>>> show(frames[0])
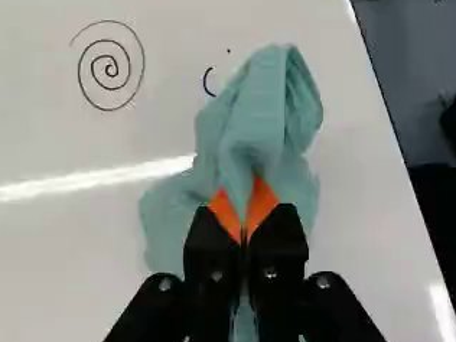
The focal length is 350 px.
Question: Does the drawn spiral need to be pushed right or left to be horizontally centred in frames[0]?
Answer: right

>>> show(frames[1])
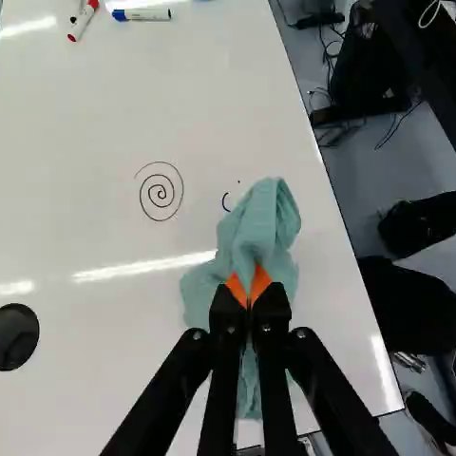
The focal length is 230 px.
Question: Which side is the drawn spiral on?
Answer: left

